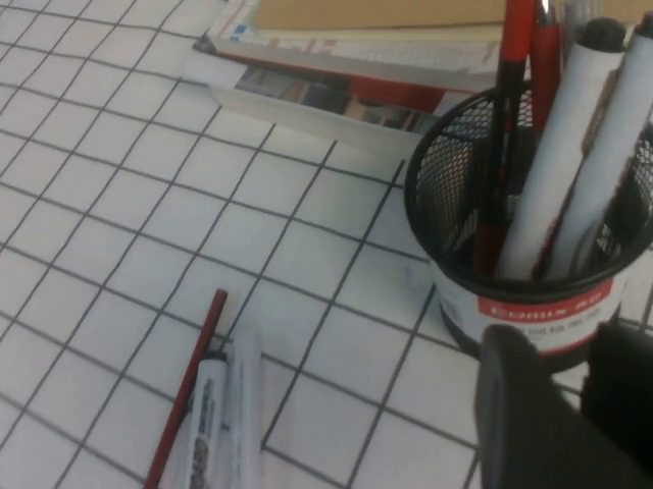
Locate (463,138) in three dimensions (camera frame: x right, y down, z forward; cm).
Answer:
(6.1, -4.8, 25.9)

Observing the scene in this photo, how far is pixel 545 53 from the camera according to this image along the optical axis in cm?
21.9

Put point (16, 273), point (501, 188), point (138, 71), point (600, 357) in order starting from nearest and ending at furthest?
1. point (600, 357)
2. point (501, 188)
3. point (16, 273)
4. point (138, 71)

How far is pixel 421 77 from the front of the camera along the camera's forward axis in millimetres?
323

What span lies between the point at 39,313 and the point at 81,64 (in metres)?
0.23

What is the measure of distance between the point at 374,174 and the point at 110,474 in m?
0.22

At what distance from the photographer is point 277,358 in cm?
33.3

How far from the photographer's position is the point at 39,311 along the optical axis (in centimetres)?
40.1

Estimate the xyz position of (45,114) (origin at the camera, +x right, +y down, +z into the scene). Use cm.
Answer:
(-21.9, -11.0, 50.0)

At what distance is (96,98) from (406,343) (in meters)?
0.33

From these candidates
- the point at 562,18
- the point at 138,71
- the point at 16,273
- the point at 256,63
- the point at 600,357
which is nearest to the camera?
the point at 600,357

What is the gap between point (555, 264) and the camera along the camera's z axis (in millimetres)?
243

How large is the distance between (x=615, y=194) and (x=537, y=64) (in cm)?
5.4

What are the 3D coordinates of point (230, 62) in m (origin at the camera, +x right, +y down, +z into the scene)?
(-0.055, -0.118, 0.385)

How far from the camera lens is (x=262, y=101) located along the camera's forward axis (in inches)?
14.62

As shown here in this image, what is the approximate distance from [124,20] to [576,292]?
456 millimetres

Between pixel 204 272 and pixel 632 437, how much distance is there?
12.02 inches

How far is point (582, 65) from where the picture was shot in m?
0.20

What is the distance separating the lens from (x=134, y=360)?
0.36 m

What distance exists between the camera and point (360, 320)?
0.33 metres

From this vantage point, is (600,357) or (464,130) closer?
(600,357)

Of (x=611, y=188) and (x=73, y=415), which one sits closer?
(x=611, y=188)

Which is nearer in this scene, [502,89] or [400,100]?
[502,89]
